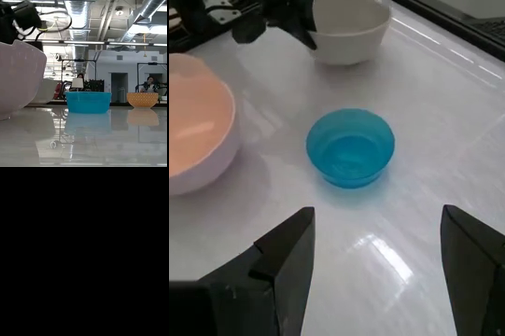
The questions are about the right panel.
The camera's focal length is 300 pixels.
**Question:** how far away is the salmon-pink bowl seen at (169, 122) from the camera in this shot
(1) 9.7 centimetres
(2) 95.7 centimetres
(3) 44.6 centimetres
(4) 20.8 centimetres
**Answer:** (3)

**Question:** Can you tell how far the teal bowl seen at (350, 147) is from the camera?
(1) 29.8 centimetres
(2) 46.9 centimetres
(3) 73.9 centimetres
(4) 116.4 centimetres
**Answer:** (2)

**Question:** How much depth separates the point at (360, 263) from the point at (246, 129)?
(1) 13.1 centimetres
(2) 6.1 centimetres
**Answer:** (1)

**Question:** How far back from the lens is the point at (305, 239)?
(1) 8.4 centimetres
(2) 18.4 centimetres
(3) 3.8 centimetres
**Answer:** (1)

**Question:** please estimate depth for the point at (458, 82)
(1) 35.5 centimetres
(2) 54.2 centimetres
**Answer:** (2)

